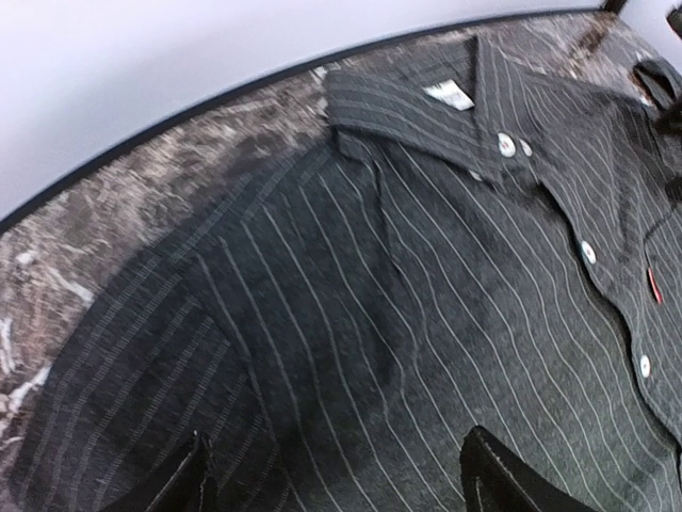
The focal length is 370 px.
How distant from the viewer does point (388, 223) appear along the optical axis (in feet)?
0.541

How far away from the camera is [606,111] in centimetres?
23.0

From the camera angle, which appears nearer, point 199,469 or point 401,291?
point 199,469

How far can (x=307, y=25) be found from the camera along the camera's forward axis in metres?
0.223

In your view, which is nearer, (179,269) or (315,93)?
(179,269)

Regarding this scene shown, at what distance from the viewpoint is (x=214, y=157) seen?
194 millimetres

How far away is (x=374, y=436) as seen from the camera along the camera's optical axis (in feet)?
0.444

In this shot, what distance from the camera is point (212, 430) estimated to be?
0.409 feet

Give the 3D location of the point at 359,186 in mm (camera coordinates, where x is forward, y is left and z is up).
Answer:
(169, -13, 33)

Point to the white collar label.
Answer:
[450,97]

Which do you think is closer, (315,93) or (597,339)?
(597,339)

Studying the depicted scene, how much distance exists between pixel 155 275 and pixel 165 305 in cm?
1.4

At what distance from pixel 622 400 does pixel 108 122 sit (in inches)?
13.77

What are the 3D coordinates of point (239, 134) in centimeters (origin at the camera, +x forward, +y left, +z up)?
(20.1, 5.4, 7.1)

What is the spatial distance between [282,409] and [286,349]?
0.96 inches

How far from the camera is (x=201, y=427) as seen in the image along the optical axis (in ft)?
0.404

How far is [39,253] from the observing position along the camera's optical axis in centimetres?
16.4

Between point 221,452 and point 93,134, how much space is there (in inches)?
7.98
